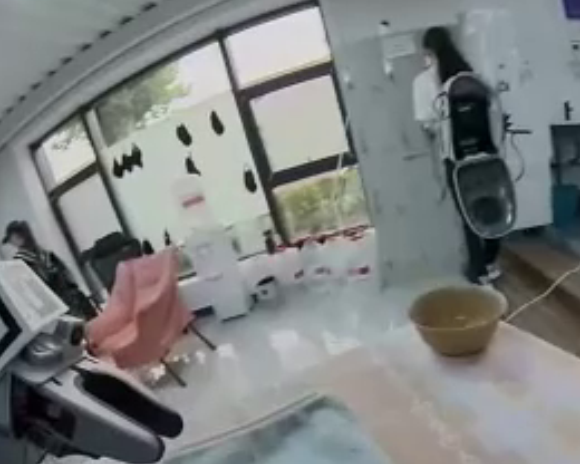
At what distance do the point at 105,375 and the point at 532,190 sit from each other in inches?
114.70

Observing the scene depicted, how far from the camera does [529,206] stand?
231.8cm

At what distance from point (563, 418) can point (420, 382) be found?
149 mm

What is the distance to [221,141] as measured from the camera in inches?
140.97

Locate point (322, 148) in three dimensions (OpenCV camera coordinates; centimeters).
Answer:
(29.0, -80.4, 336.5)

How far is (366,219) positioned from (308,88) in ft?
4.464

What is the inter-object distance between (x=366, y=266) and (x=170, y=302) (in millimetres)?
1521

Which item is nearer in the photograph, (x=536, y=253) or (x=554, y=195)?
(x=536, y=253)

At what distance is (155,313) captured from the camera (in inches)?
90.48

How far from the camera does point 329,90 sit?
10.668ft

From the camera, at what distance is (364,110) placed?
256.7 centimetres

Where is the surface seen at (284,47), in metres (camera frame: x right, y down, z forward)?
(-0.104, -1.745, 3.292)

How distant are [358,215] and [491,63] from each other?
1770 mm

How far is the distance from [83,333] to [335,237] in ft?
8.900

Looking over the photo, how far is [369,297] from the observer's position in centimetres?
259.0

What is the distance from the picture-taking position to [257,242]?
366.2 centimetres

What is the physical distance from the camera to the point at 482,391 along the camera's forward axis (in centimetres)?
25.9

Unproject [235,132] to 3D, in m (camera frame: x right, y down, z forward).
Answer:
(-0.544, -0.981, 3.539)

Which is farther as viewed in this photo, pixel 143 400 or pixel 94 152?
pixel 94 152

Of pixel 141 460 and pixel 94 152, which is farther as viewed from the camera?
pixel 94 152

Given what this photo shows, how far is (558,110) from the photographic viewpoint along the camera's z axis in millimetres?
2422

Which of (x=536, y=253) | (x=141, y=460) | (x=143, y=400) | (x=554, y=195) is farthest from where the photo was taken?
(x=554, y=195)

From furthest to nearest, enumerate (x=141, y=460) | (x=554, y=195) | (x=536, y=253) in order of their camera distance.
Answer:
1. (x=554, y=195)
2. (x=536, y=253)
3. (x=141, y=460)
